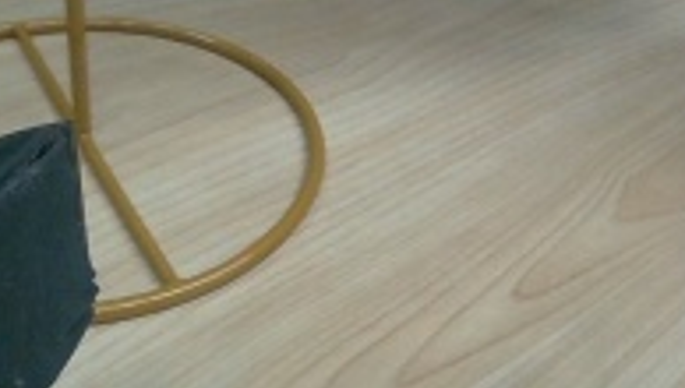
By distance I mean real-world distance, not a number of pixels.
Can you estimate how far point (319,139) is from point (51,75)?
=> 0.103 m
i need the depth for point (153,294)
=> 0.208 m
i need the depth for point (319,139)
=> 0.271 m
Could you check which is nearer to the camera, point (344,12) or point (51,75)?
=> Point (51,75)
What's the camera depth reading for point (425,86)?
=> 0.315 m
